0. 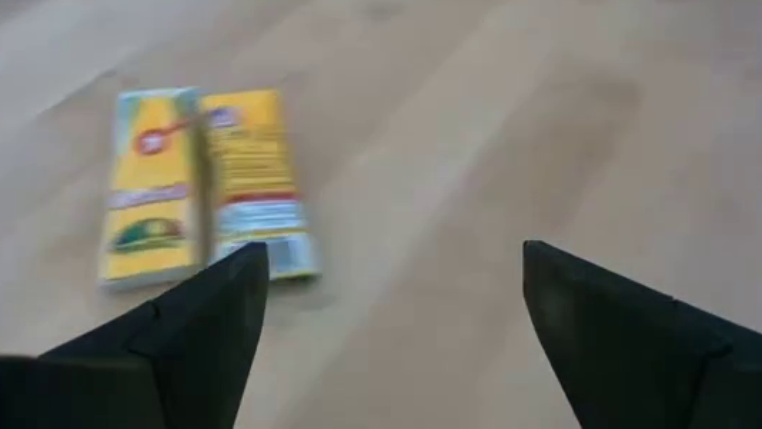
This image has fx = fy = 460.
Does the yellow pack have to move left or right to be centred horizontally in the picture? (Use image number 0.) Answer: right
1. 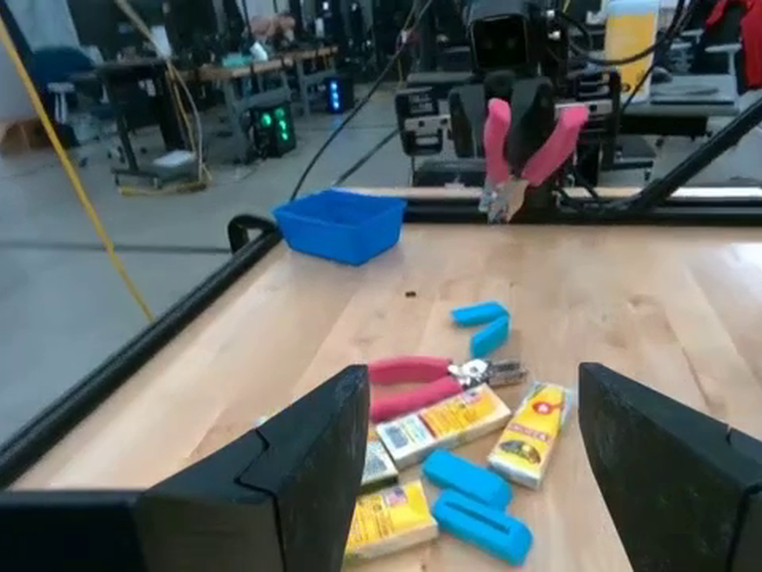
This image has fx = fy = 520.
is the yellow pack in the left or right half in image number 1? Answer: right
